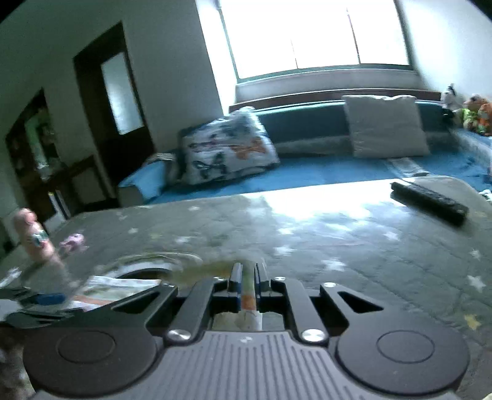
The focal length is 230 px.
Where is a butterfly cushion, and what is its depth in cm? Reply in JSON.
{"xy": [233, 146], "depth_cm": 149.9}
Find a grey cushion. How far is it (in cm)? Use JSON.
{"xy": [385, 127], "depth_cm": 128.8}
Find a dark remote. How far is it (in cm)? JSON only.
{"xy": [427, 198], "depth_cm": 29.0}
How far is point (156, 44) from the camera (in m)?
1.512
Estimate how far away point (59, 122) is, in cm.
207.7
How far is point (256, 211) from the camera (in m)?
0.405
